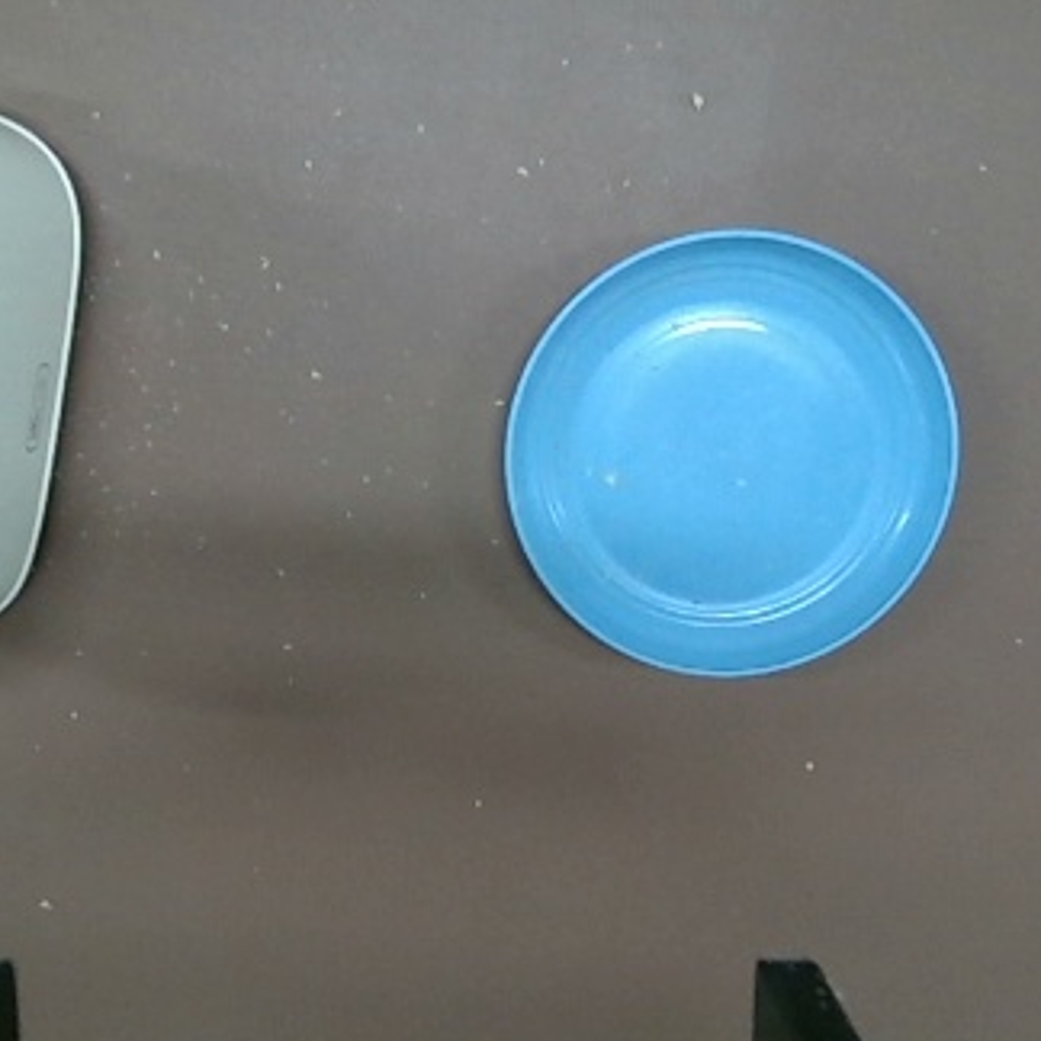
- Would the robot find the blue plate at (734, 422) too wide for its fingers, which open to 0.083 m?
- yes
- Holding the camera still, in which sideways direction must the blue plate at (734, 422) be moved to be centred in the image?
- left
